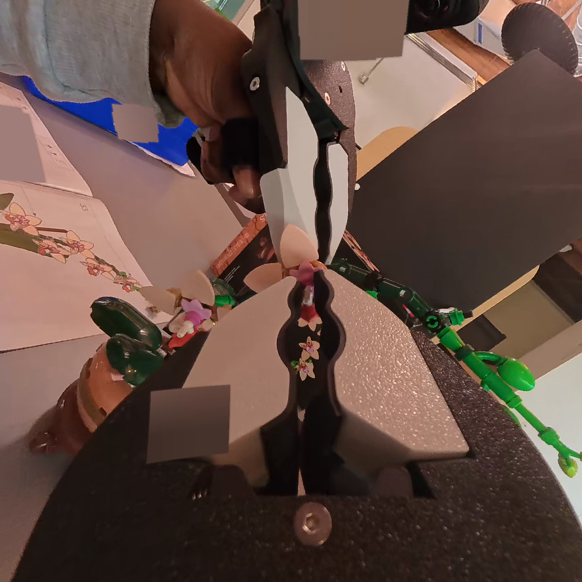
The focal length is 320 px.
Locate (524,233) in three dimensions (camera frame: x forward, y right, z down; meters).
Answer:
(0.433, 0.336, -0.082)

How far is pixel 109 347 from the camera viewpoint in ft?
0.504

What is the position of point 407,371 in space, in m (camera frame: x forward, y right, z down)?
(0.078, 0.030, 0.020)

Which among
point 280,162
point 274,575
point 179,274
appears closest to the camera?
point 274,575

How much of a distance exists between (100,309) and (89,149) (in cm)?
44.3

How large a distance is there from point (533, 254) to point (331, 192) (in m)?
0.403

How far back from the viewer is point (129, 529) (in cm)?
5.2

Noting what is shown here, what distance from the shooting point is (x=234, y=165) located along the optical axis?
0.549ft

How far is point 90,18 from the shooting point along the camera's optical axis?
17.7cm

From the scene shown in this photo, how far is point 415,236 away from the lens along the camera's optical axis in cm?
48.6

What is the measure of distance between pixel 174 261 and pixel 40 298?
0.186 metres

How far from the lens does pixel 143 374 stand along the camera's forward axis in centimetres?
15.1

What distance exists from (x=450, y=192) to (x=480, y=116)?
138 mm

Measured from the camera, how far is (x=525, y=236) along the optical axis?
43.2 centimetres

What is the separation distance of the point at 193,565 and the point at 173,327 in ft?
0.390

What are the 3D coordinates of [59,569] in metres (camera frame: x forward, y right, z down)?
(0.049, -0.034, 0.041)

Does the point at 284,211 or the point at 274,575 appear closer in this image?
the point at 274,575

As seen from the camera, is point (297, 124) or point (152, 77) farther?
point (152, 77)

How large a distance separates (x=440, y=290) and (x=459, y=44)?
5526 millimetres

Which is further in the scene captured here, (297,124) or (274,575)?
(297,124)

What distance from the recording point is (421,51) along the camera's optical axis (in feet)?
15.482

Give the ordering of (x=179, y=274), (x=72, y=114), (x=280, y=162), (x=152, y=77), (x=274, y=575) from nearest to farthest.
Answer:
(x=274, y=575) → (x=280, y=162) → (x=152, y=77) → (x=179, y=274) → (x=72, y=114)

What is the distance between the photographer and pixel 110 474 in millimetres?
61
